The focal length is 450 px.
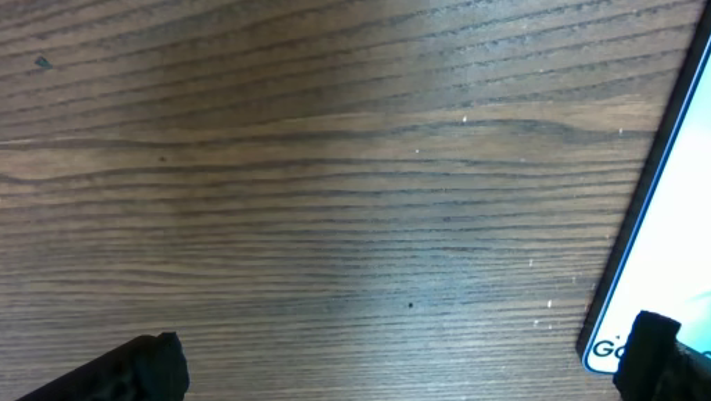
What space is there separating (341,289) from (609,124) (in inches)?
4.64

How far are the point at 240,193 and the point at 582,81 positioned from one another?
0.414 feet

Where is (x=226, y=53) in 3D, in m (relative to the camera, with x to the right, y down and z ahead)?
(-0.042, -0.048, 0.149)

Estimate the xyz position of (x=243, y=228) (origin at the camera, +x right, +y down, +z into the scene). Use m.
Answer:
(-0.042, 0.011, 0.175)

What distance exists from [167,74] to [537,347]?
0.596ft

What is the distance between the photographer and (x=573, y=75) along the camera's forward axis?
14.5 centimetres

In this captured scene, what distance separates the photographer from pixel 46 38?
15.1cm

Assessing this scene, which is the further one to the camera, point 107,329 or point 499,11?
point 107,329

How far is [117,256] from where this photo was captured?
7.23 inches

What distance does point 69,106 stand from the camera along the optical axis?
0.523 ft

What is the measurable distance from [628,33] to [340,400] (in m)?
0.19

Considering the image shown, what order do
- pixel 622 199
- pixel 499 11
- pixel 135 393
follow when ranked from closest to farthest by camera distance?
pixel 135 393
pixel 499 11
pixel 622 199

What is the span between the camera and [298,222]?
173 millimetres

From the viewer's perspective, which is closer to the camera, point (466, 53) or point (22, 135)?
point (466, 53)

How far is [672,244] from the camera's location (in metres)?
0.16

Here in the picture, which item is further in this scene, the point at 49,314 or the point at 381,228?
the point at 49,314

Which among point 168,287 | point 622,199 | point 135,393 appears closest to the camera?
point 135,393

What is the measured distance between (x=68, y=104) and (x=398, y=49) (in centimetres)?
11.4

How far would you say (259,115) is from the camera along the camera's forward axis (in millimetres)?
157

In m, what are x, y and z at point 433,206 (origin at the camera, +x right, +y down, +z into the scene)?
(0.029, 0.002, 0.167)

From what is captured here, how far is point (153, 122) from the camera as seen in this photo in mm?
160

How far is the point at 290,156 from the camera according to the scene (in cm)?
16.2

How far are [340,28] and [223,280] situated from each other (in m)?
0.11
